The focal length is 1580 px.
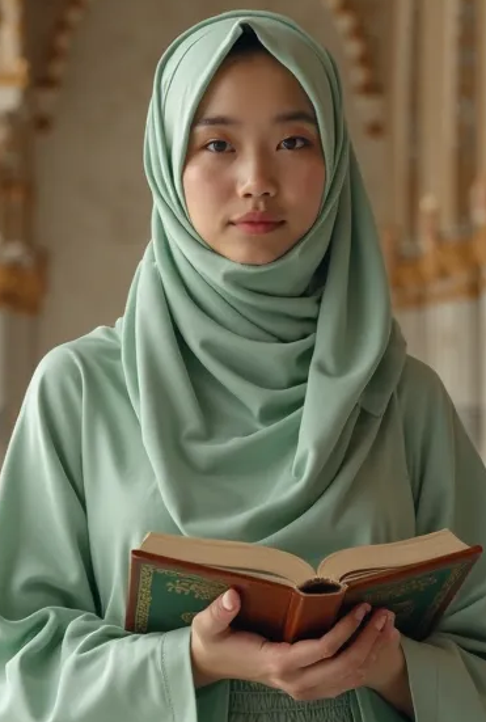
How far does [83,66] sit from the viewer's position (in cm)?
1494

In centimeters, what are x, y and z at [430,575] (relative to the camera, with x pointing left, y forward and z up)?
(-18, 153, -21)

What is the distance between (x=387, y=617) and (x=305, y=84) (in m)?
0.54

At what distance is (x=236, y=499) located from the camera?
63.4 inches

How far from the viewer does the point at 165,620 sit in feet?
5.20

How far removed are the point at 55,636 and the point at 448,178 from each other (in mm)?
10387

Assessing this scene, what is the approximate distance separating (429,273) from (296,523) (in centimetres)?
1068

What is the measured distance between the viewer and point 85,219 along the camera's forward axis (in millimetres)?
14913

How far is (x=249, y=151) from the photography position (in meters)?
1.62

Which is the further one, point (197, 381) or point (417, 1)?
point (417, 1)

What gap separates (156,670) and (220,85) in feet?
1.95

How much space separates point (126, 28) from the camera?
1495 centimetres

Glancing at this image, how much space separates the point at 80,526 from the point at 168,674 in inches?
7.7

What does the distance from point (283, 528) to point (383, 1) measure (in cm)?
1382

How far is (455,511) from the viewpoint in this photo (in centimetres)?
173

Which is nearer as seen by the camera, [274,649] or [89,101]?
[274,649]

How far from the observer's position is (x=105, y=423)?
5.42 feet

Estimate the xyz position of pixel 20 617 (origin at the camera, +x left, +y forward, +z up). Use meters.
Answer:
(0.23, 1.64, -0.27)

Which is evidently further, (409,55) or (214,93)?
(409,55)

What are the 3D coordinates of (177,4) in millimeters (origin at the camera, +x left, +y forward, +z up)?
(626, 14971, 3405)

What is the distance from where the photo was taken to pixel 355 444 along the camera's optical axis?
1650mm
